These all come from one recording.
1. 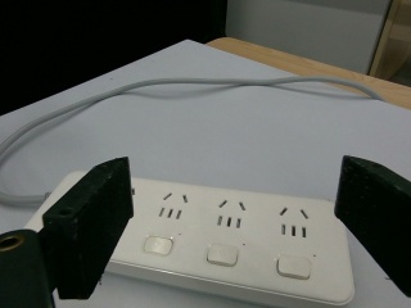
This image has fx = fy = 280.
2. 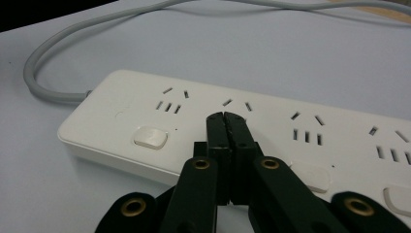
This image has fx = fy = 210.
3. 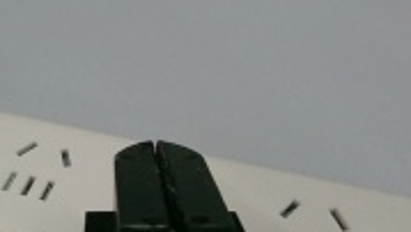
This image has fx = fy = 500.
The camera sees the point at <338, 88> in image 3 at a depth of 238 mm.
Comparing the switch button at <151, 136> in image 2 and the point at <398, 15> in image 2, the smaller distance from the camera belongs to the switch button at <151, 136> in image 2.
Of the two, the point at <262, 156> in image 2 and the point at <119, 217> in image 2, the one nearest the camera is the point at <119, 217> in image 2.
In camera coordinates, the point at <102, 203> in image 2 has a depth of 123 mm.
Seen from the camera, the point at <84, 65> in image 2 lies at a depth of 215 mm.
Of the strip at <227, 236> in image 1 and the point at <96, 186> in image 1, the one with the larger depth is the strip at <227, 236> in image 1.
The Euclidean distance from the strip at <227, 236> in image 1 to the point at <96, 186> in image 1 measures 115 mm.
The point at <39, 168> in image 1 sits 284 mm from the camera.
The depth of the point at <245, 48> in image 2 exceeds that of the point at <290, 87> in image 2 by 42 mm.
